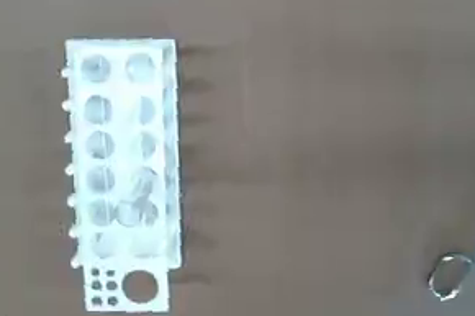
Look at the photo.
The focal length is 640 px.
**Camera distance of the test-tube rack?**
The depth is 0.509 metres.

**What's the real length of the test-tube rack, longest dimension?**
Best guess, 0.226 metres.

